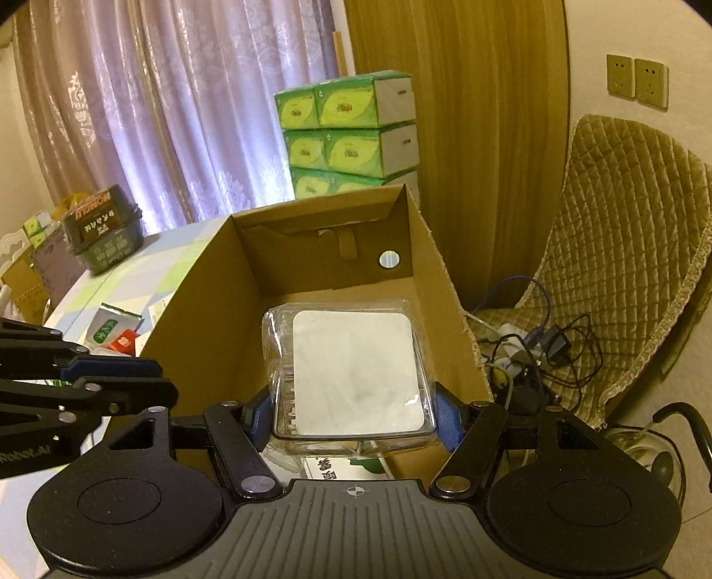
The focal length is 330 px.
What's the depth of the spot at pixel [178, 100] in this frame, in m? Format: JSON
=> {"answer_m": 1.153}
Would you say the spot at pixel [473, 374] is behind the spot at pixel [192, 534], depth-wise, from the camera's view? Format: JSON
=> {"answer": true}
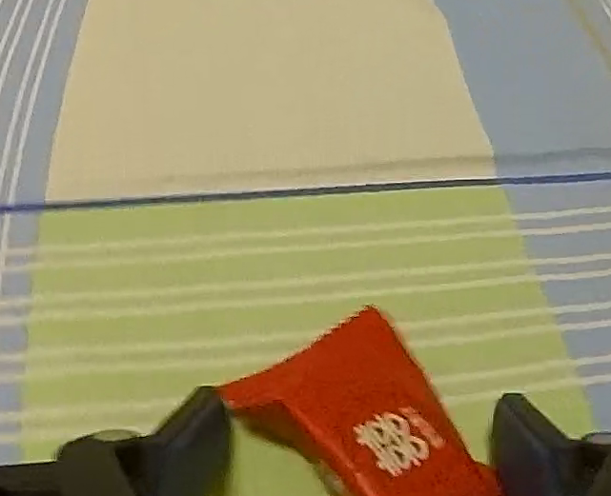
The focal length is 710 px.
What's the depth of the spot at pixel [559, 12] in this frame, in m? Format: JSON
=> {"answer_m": 0.286}
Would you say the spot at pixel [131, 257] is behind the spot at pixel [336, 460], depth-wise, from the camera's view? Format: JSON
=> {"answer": true}
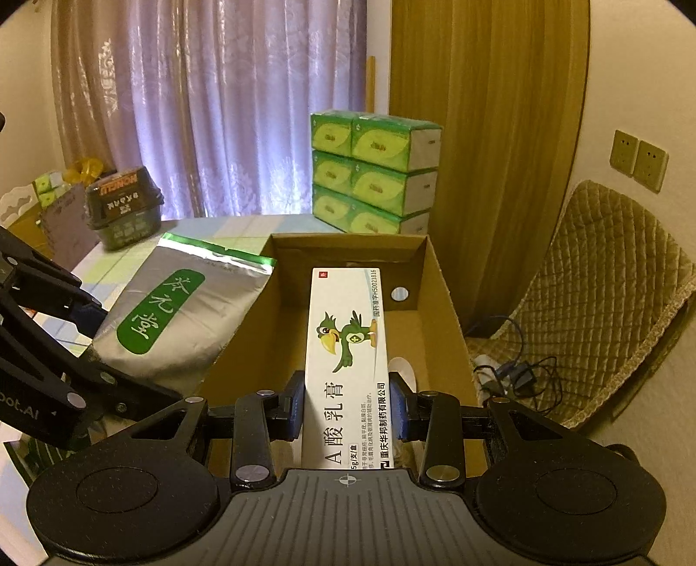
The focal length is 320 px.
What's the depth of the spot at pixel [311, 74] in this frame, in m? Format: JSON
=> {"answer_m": 1.196}
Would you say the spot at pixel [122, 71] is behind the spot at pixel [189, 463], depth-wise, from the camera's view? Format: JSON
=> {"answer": true}
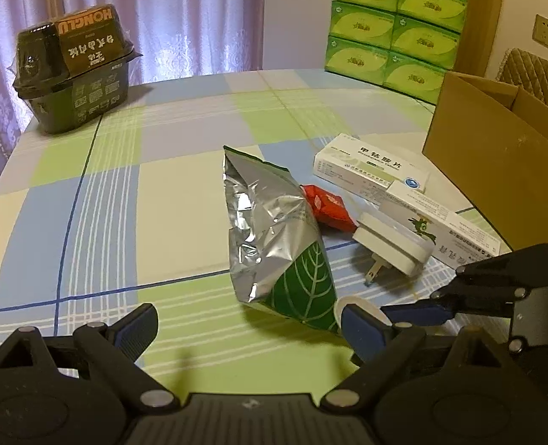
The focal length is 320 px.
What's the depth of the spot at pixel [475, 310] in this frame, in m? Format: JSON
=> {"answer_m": 0.168}
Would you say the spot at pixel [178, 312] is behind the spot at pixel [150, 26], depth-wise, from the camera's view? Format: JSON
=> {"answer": false}
